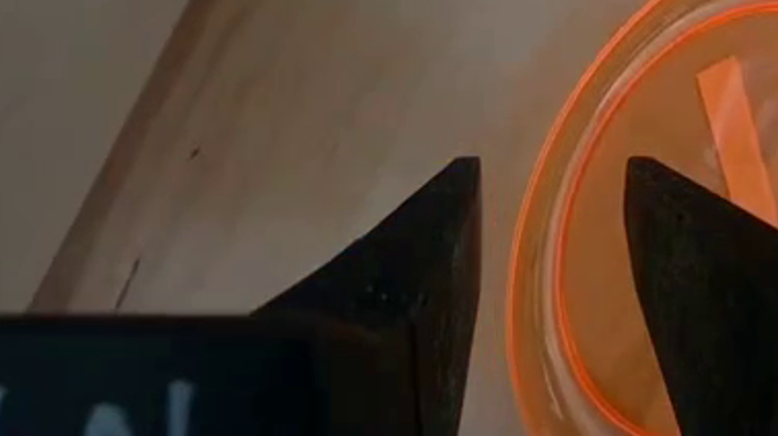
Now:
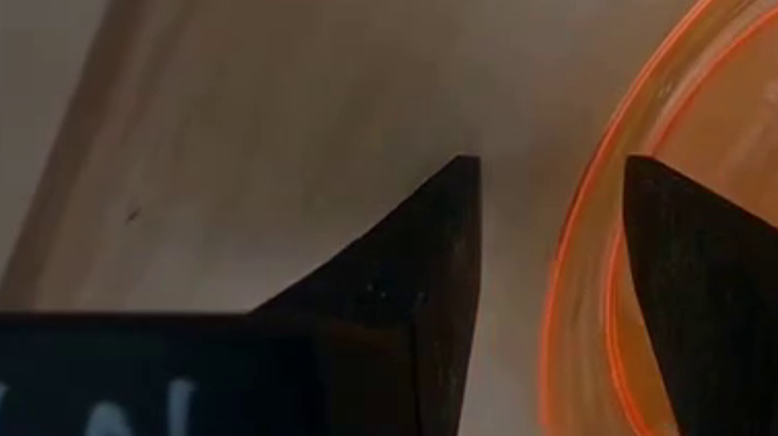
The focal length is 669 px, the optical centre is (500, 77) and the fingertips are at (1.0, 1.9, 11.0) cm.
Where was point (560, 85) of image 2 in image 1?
[525, 82]
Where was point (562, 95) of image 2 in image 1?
[527, 90]
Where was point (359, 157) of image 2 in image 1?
[370, 130]
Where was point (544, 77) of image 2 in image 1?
[513, 74]
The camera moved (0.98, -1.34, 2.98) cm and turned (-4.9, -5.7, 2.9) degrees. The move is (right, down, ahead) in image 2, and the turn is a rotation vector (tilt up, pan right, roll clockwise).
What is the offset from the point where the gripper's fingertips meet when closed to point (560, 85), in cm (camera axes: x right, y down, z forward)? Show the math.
In image 1: (525, 82)
Lens distortion: small
Corrected for the turn = (525, 82) rotated by (4.9, 5.7, -2.9) degrees = (591, 21)
Shift in y = 21 - 85 = -64 px
Pixels from centre = 21 - 77 = -56 px
Depth = (focal length * move down - pixels from centre * move ahead) / shift = (669 * (-1.34) - (-56) * 2.98) / (-64) = (-896.46 - (-166.88)) / (-64) = -729.58 / (-64) = 11.4 cm
Right of the camera = (x - centre x) * depth / focal length = (560 - 500) * 11.4 / 669 = 1.0 cm
Down from the camera = (y - centre y) * depth / focal length = (85 - 77) * 11.4 / 669 = 0.1 cm
Offset = (right, down, depth) - fingertips = (1.0, 0.1, 11.4) - (1.0, 1.9, 11.0) = (0.0, -1.8, 0.4) cm
If I closed now, would that point be between the fingertips? maybe
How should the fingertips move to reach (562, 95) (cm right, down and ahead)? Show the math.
In image 1: (527, 90)
Lens distortion: small
Corrected for the turn = (527, 90) rotated by (4.9, 5.7, -2.9) degrees = (593, 29)
Shift in y = 29 - 95 = -66 px
Pixels from centre = 29 - 77 = -48 px
Depth = (focal length * move down - pixels from centre * move ahead) / shift = (669 * (-1.34) - (-48) * 2.98) / (-66) = (-896.46 - (-143.04)) / (-66) = -753.42 / (-66) = 11.4 cm
Right of the camera = (x - centre x) * depth / focal length = (562 - 500) * 11.4 / 669 = 1.1 cm
Down from the camera = (y - centre y) * depth / focal length = (95 - 77) * 11.4 / 669 = 0.3 cm
Offset = (right, down, depth) - fingertips = (1.1, 0.3, 11.4) - (1.0, 1.9, 11.0) = (0.1, -1.6, 0.4) cm
If I closed now, would that point be between the fingertips? maybe
